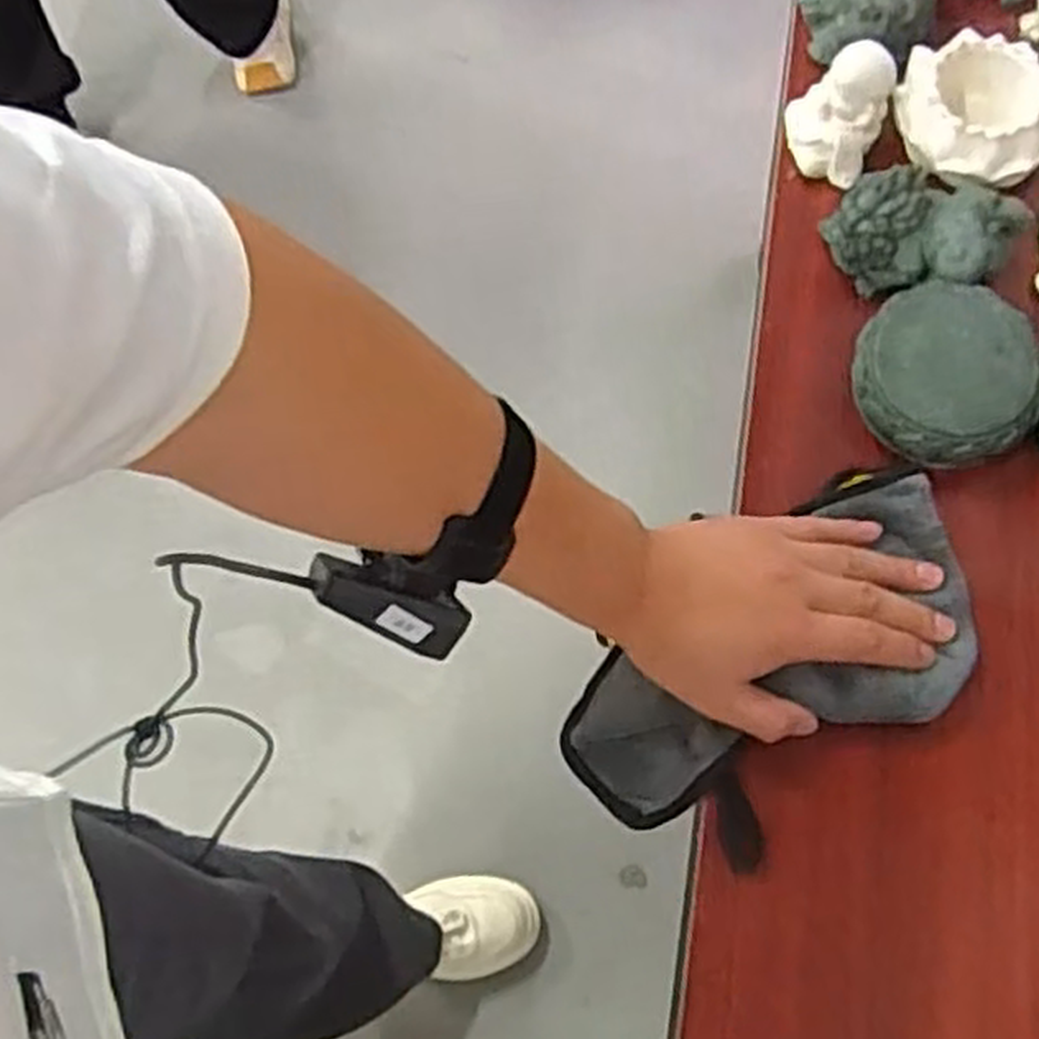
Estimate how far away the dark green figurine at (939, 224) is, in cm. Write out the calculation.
Opposite edges: (822, 243), (1029, 212)
Actual size ≈ 12.8 cm
Apparent size = √((1029 − 822)² + (243 − 212)²) = 209 px
Focal length ≈ 1060 px
Depth = focal length × actual size ÷ apparent size = 1060 × 12.8 ÷ 209 = 64.9 cm
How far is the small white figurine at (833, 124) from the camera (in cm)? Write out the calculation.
Opposite edges: (873, 40), (806, 179)
Actual size ≈ 9.8 cm
Apparent size = √((873 − 806)² + (179 − 40)²) = 154 px
Depth = focal length × actual size ÷ apparent size = 1060 × 9.8 ÷ 154 = 67.5 cm
